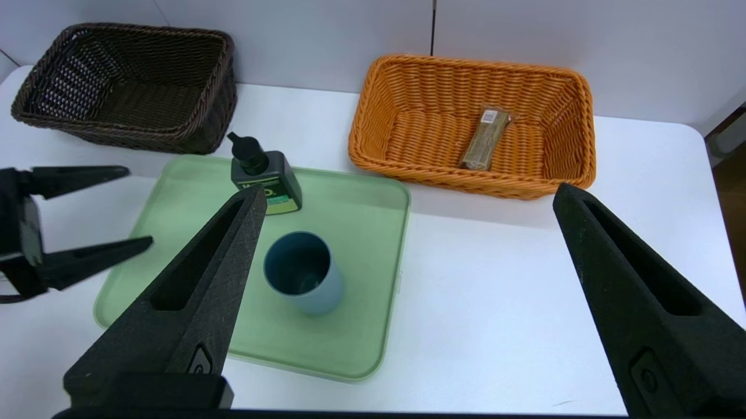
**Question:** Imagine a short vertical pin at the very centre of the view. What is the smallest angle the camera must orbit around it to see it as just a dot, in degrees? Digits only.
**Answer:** 29

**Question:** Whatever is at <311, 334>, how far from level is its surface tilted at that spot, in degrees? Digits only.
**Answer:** 0

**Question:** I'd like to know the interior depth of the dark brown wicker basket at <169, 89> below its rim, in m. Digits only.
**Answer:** 0.099

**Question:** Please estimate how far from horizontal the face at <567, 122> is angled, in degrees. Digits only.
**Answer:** 72

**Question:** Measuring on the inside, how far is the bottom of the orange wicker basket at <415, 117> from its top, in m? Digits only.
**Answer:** 0.080

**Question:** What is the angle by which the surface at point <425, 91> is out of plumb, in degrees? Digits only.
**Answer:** 15

